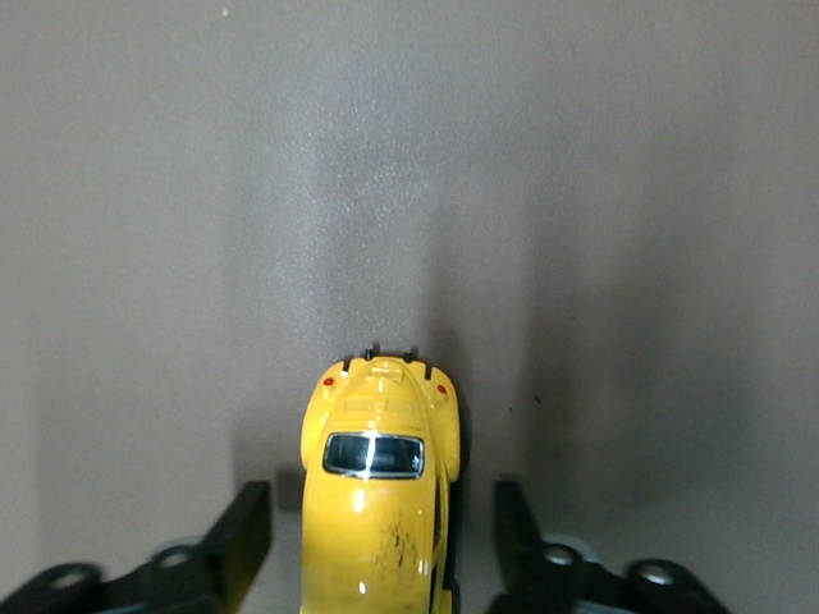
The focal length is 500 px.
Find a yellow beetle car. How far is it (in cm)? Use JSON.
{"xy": [379, 429], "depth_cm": 12.9}
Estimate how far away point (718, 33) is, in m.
0.14
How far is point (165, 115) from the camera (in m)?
0.15
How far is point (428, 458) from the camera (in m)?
0.13
